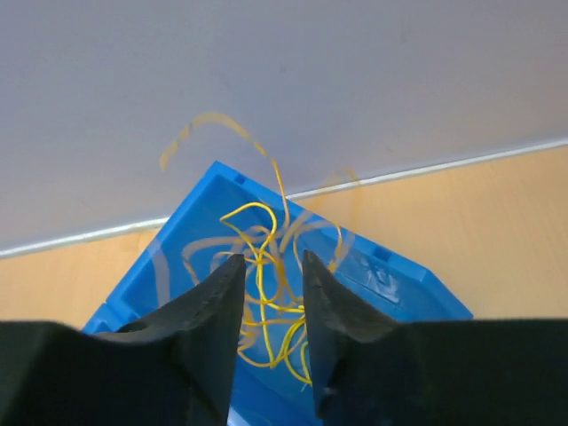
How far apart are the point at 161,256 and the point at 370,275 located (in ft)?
0.57

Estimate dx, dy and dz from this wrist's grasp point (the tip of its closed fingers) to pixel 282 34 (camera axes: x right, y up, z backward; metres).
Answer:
(0.003, 0.141, -0.085)

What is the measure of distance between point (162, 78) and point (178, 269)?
0.529 feet

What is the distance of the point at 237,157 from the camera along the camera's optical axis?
13.75 inches

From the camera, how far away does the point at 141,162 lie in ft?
1.15

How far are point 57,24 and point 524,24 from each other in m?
0.31

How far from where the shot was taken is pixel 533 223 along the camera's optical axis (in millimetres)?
318

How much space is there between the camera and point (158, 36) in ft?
0.76

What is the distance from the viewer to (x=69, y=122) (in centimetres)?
29.7

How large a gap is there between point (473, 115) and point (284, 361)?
0.928ft

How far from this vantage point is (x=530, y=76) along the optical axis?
0.28m

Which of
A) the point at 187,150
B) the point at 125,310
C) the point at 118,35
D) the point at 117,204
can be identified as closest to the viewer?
the point at 118,35

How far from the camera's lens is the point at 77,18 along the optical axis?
0.22 meters

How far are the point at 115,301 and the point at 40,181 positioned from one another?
0.18 metres

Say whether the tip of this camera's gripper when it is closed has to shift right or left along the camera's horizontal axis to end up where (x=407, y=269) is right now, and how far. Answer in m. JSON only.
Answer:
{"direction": "right", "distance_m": 0.083}

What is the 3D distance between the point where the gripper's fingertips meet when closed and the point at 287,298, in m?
0.21

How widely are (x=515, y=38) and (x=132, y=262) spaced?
0.45 metres

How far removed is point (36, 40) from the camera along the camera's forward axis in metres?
0.23

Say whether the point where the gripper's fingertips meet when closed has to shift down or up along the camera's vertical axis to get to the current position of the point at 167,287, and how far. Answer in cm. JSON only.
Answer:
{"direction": "down", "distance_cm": 4.4}

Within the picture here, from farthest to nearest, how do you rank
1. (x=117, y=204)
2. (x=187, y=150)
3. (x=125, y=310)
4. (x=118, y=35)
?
1. (x=117, y=204)
2. (x=187, y=150)
3. (x=125, y=310)
4. (x=118, y=35)

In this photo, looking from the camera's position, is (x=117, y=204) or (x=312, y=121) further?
(x=117, y=204)

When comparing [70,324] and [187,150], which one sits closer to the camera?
[187,150]

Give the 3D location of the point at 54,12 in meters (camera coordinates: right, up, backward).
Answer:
(-0.142, 0.125, -0.213)

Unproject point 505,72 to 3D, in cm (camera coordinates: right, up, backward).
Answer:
(17.2, 11.2, -27.2)

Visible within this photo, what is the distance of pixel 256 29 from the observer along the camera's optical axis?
0.758ft

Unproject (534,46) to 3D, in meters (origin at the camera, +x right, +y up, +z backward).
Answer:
(0.181, 0.123, -0.253)
